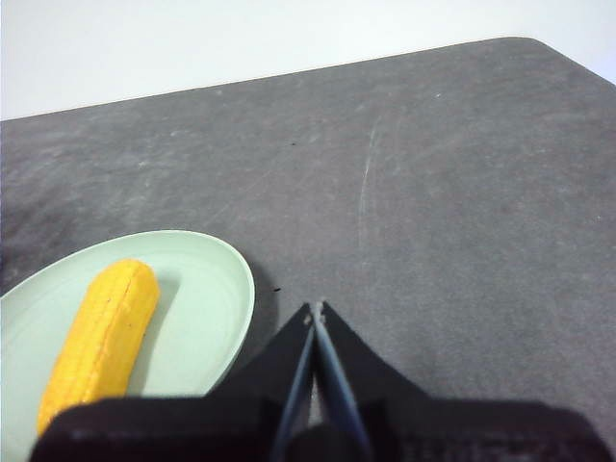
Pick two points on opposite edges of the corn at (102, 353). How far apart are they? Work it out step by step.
Real size ≈ 4.1 cm
Edge pixels: (65, 339), (133, 365)
Size in the image = √((133 - 65)² + (365 - 339)²) = 73 px
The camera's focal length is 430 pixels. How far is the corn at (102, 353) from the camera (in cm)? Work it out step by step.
Depth = focal length × real size / size in the image = 430 × 4.1 / 73 = 24.2 cm
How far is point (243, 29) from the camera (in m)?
0.69
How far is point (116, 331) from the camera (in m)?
0.26
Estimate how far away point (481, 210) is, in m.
0.35
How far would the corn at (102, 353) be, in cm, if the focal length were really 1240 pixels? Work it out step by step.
Depth = focal length × real size / size in the image = 1240 × 4.1 / 73 = 69.6 cm
